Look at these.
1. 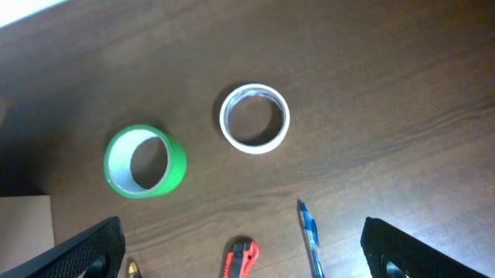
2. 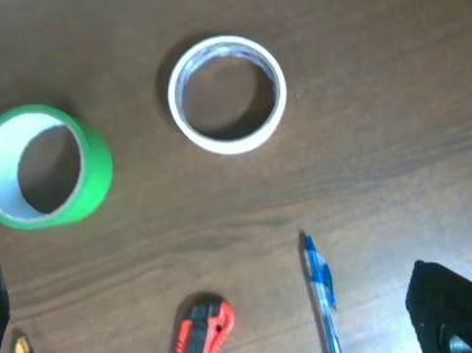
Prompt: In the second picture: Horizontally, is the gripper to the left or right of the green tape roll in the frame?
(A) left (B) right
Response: B

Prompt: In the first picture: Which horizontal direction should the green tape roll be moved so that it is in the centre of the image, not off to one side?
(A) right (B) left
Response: A

